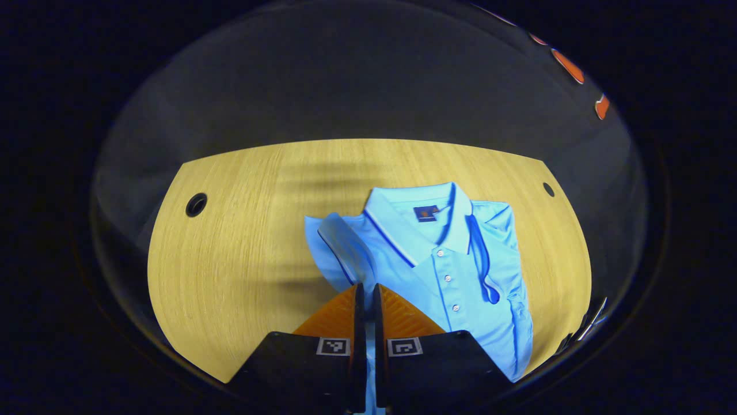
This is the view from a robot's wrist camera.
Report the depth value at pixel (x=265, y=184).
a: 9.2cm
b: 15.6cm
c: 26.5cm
c
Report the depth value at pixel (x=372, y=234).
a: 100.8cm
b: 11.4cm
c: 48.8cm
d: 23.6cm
d
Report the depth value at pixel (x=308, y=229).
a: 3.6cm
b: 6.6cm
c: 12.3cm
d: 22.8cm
d
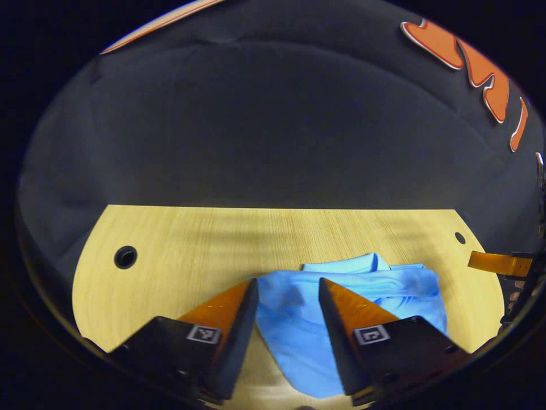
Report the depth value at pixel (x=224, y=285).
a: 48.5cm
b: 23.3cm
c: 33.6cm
b
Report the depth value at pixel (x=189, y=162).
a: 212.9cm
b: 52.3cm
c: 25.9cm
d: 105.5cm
c
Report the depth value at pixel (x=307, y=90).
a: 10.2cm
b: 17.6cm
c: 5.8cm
b
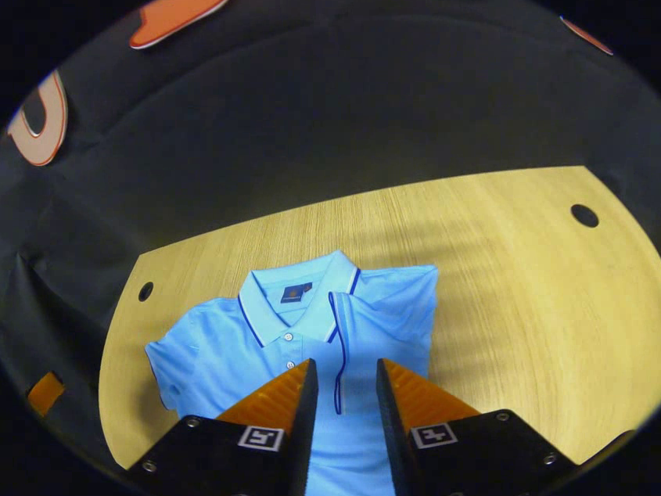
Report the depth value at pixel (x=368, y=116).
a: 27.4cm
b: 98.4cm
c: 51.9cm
a
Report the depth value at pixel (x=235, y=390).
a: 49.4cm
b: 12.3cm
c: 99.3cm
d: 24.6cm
d
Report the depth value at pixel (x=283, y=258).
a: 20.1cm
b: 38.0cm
b
